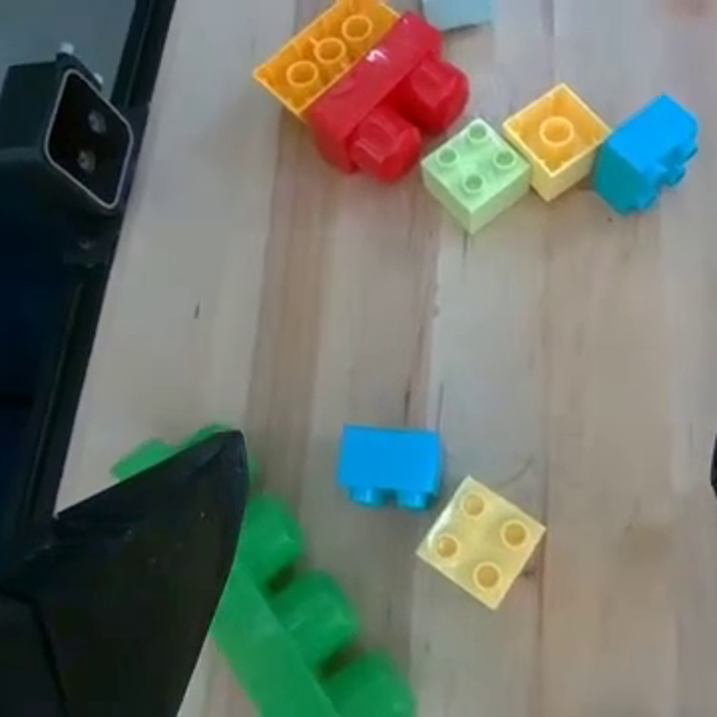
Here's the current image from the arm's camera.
Would the green plastic brick located at (475, 170) go between two walls 80 mm apart? Reply YES or NO. YES.
how wide is the yellow block located at (484, 536), more than 50 mm? Reply YES or NO. NO.
How far into the scene is the yellow block located at (484, 536), counting from the camera? 213 mm.
